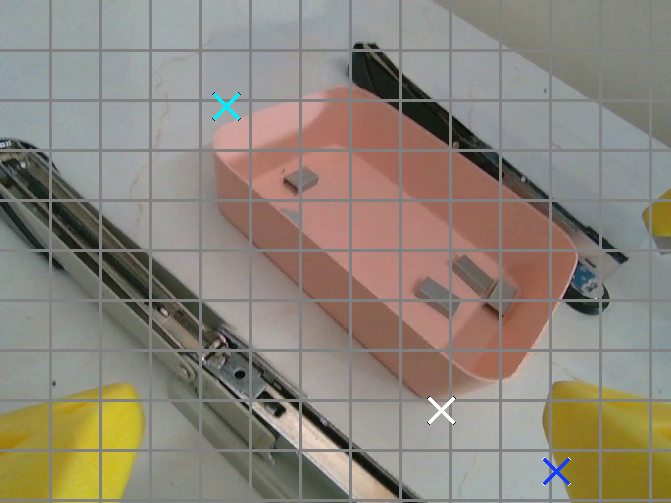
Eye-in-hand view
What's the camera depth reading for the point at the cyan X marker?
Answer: 29.6 centimetres
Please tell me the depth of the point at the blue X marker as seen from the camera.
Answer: 19.0 centimetres
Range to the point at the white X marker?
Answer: 19.2 centimetres
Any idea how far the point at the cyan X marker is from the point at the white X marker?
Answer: 24.3 centimetres
